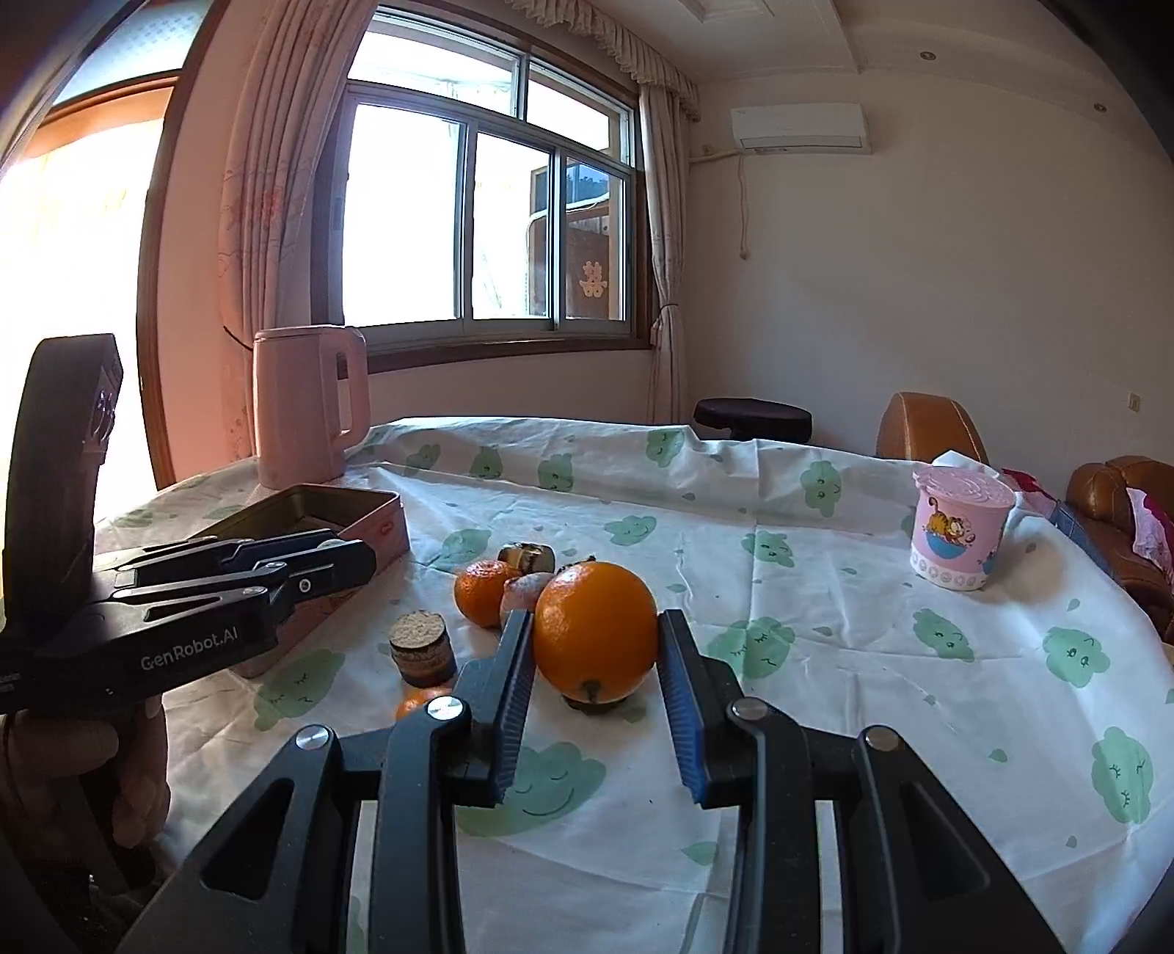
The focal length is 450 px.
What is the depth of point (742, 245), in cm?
217.5
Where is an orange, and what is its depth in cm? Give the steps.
Location: (596, 610)
Edges: (595, 562), (595, 703)
Size in the image = 703 - 562 = 141 px
Physical size ≈ 3.8 cm
Depth = focal length · physical size / size in the image = 450 · 3.8 / 141 = 12.1 cm
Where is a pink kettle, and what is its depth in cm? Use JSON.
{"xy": [303, 442], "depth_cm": 50.2}
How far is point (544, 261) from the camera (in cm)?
183.4
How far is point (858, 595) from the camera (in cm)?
29.1
